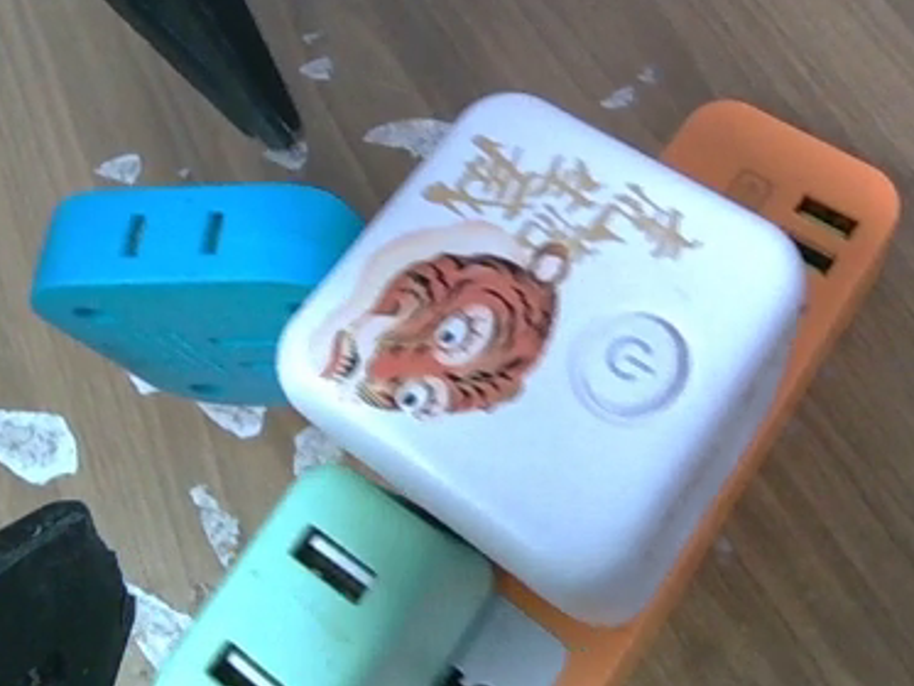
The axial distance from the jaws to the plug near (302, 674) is 1.5 cm.
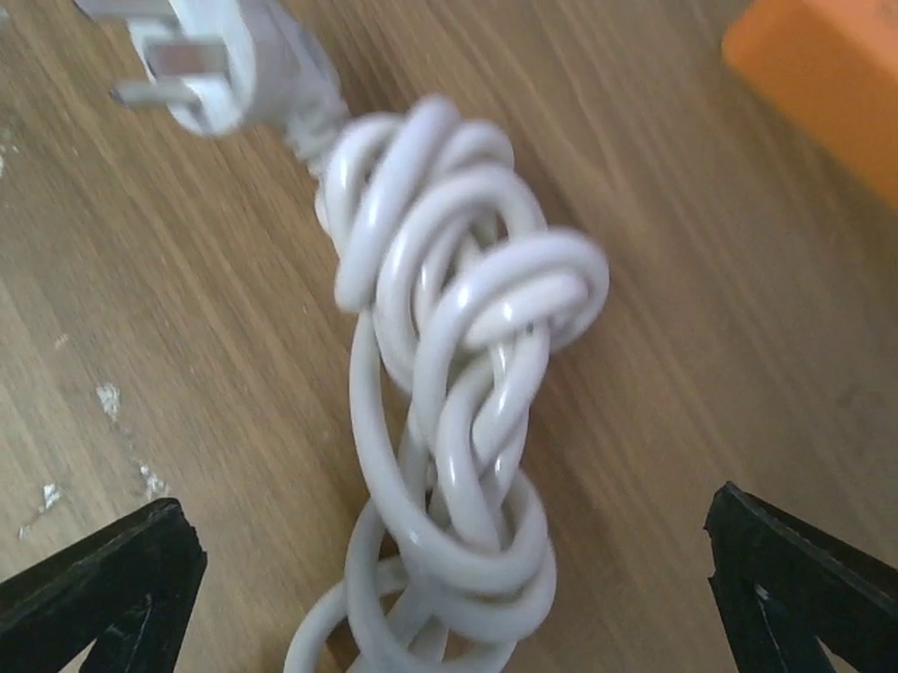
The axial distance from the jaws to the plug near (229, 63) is 4.4 cm.
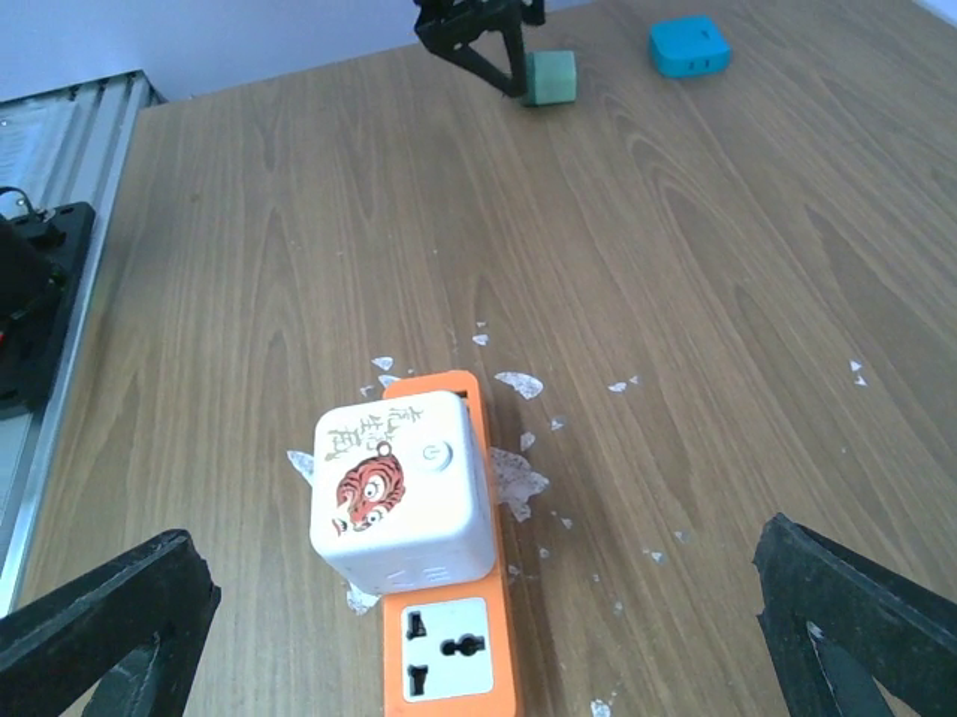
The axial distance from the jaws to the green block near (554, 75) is 43.9 cm.
